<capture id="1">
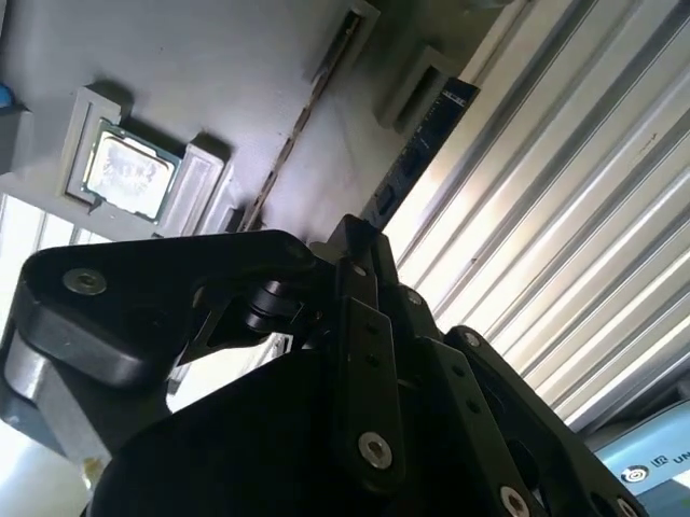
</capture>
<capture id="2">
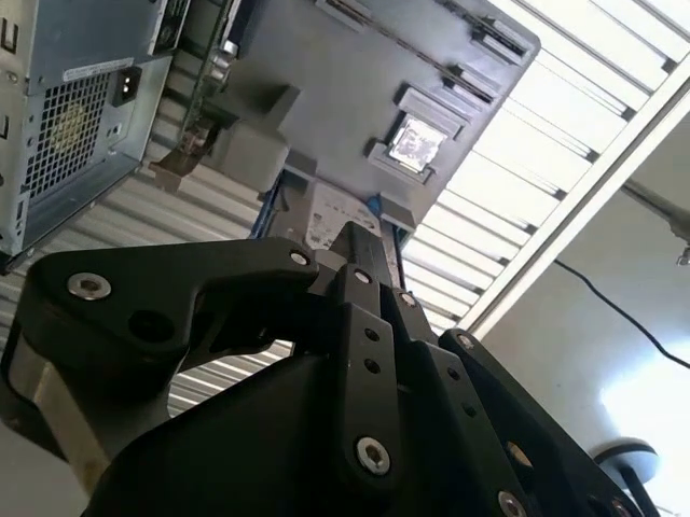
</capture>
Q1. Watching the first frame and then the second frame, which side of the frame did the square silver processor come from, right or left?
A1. left

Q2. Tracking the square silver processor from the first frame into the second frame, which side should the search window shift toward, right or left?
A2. right

